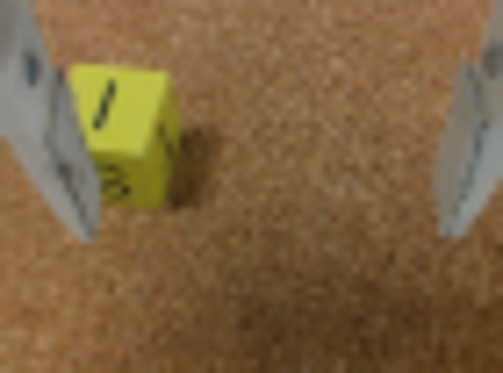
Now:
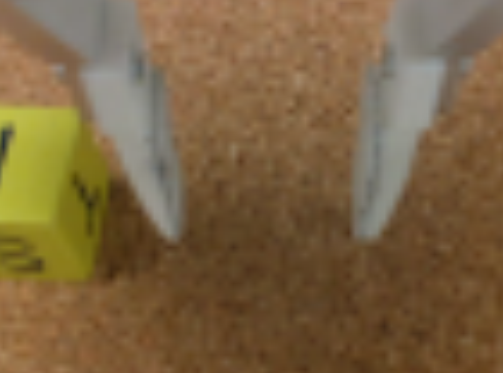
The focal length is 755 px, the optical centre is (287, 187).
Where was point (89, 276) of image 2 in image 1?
[161, 204]
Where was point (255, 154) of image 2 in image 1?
[296, 121]
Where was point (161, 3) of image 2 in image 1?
out of view
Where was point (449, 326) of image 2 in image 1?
[442, 261]
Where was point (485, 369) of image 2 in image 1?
[468, 295]
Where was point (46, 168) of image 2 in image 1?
[140, 114]
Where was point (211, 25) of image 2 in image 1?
[267, 17]
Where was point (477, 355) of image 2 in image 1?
[463, 284]
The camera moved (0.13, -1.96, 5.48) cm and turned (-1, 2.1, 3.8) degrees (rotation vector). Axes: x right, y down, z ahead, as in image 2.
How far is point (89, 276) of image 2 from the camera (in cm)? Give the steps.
Same point in image 1: (161, 204)
Lens distortion: small
Corrected for the turn = (161, 204) rotated by (1, -2.1, -3.8) degrees = (133, 200)
Disparity in y = 200 - 276 = -76 px
Pixels from centre = 200 - 187 = 13 px
Depth = (focal length * move down - pixels from centre * move ahead) / disparity = (755 * (-1.96) - 13 * 5.48) / (-76) = (-1479.8 - 71.24) / (-76) = -1551.04 / (-76) = 20.4 cm
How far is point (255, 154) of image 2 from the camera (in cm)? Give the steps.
Same point in image 1: (296, 121)
Lens distortion: small
Corrected for the turn = (296, 121) rotated by (1, -2.1, -3.8) degrees = (263, 108)
Disparity in y = 108 - 154 = -46 px
Pixels from centre = 108 - 187 = -79 px
Depth = (focal length * move down - pixels from centre * move ahead) / disparity = (755 * (-1.96) - (-79) * 5.48) / (-46) = (-1479.8 - (-432.92)) / (-46) = -1046.88 / (-46) = 22.8 cm
